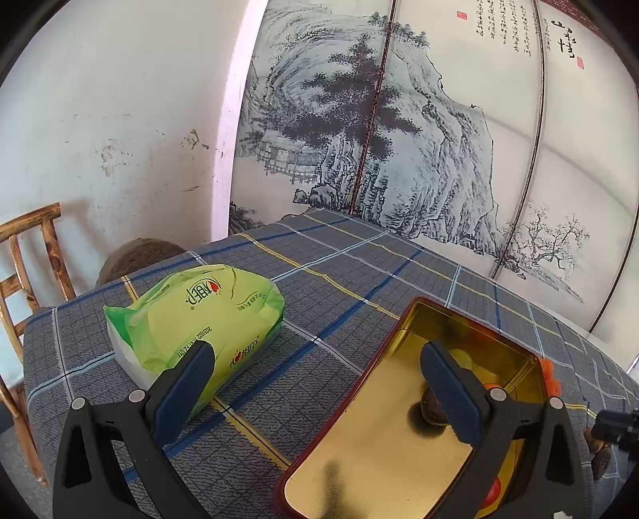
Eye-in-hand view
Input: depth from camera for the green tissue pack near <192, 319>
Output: 13.9cm.
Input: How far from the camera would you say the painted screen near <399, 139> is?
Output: 58.7cm, roughly.
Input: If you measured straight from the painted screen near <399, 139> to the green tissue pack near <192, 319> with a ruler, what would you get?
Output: ~67.2cm
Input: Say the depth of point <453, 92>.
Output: 46.4cm, roughly.
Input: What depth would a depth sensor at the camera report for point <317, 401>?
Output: Roughly 16.9cm.
